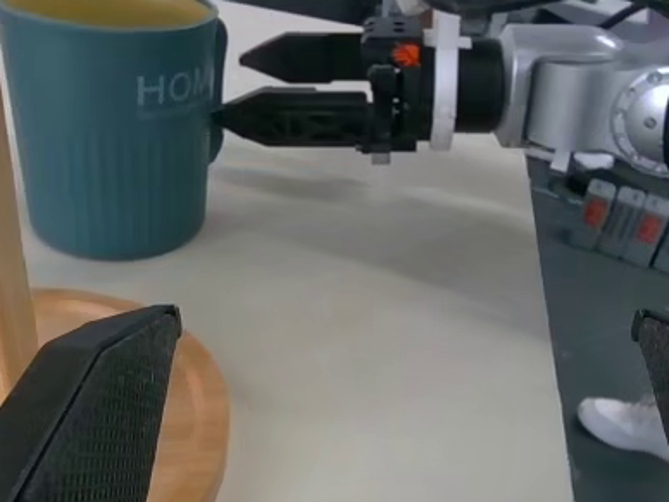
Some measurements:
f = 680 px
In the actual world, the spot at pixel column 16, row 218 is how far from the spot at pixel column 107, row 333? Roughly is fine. approximately 9cm
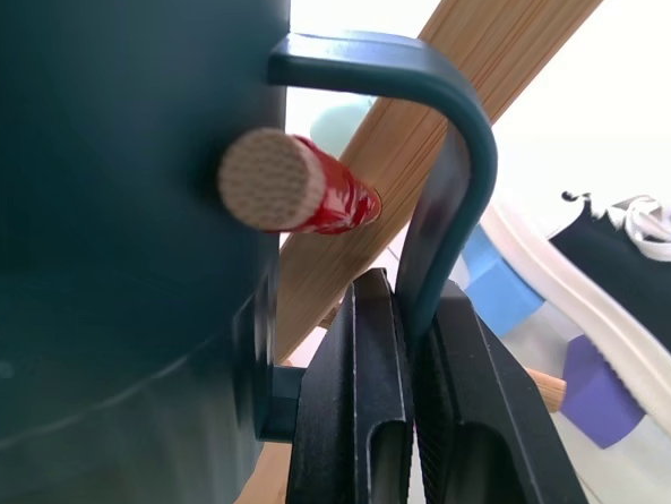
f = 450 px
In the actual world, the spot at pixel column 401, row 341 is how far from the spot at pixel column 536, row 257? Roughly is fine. approximately 23cm
